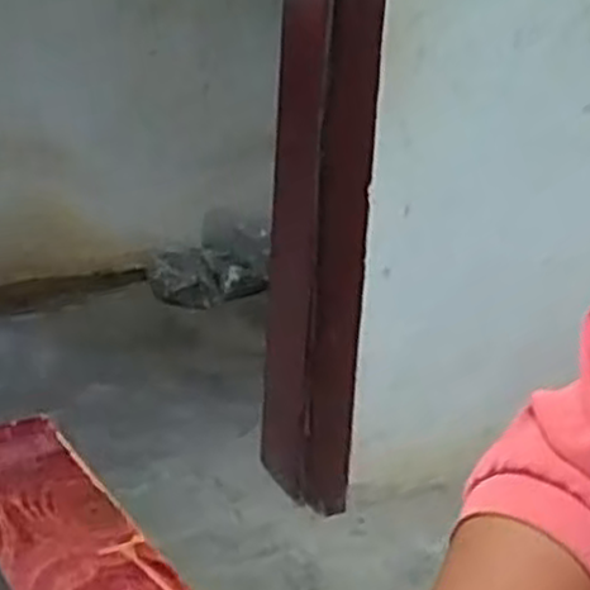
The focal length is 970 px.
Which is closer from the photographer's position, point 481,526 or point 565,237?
point 481,526

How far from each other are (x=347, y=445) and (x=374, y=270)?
346 mm

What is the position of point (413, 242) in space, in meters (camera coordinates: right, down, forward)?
(0.209, -0.093, 1.705)

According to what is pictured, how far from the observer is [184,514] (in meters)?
1.85

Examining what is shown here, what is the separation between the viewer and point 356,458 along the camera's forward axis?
181.2 centimetres

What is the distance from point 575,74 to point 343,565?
95.2cm

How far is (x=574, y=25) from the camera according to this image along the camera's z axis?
5.406ft

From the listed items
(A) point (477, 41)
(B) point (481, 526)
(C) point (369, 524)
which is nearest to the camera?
(B) point (481, 526)

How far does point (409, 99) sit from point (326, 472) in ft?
2.37

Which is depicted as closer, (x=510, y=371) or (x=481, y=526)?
(x=481, y=526)

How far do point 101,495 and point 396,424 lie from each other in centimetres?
136.3

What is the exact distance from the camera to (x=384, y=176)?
62.59 inches

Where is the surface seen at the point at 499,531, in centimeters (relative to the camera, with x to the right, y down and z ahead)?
(6.9, 7.9, 33.0)

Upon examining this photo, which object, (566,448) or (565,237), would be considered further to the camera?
(565,237)

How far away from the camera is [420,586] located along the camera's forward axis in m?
1.68

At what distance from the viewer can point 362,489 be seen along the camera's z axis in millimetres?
1840

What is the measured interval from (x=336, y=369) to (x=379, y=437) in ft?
0.52

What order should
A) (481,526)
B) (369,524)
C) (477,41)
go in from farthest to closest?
(369,524)
(477,41)
(481,526)

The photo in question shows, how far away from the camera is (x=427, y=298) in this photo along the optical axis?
1.77m

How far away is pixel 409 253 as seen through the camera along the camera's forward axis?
1.71 meters

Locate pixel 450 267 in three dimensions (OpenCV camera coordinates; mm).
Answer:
(284, -50, 1766)

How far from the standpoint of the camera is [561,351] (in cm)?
192.2

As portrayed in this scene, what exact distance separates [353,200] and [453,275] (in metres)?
0.28
